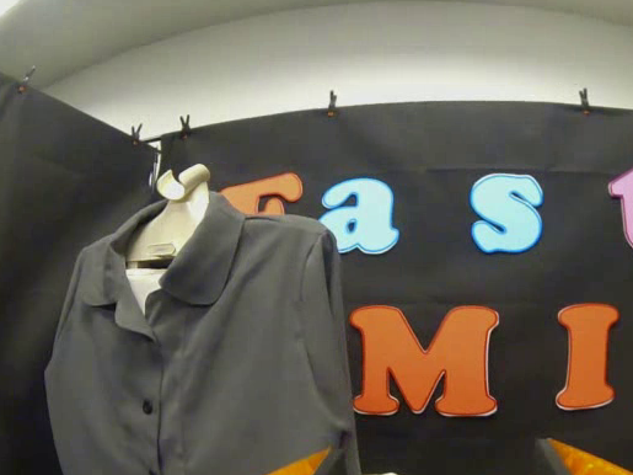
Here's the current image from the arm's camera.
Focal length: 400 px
Work out how far the grey shirt near <192, 371> is from the camera's viewpoint.
[A] 0.790 meters
[B] 0.439 meters
[B] 0.439 meters
depth from camera for the point at <359, 147>
[A] 0.858 meters
[B] 1.344 meters
[C] 0.548 meters
[B] 1.344 meters
Of the point at <363, 281> and the mannequin form near <171, 217>, which sits deeper in the scene?
[A] the point at <363, 281>
[B] the mannequin form near <171, 217>
[A] the point at <363, 281>
How far off is the point at <295, 454> from whoever took this picture?
[A] 0.230 meters
[B] 0.365 meters
[C] 0.578 meters
[B] 0.365 meters
Which of the point at <390, 233> and the point at <529, 357> is at the front, depth-wise?
[A] the point at <529, 357>
[B] the point at <390, 233>
[A] the point at <529, 357>
Could you work out the distance between the mannequin form near <171, 217> and the point at <390, 233>?
[A] 7.125 meters
[B] 1.620 meters
[C] 0.773 meters
[D] 3.398 meters
[C] 0.773 meters
What's the camera's distance to the point at <502, 326>?
[A] 4.751 meters
[B] 1.023 meters
[C] 2.205 meters
[D] 0.475 meters
[B] 1.023 meters
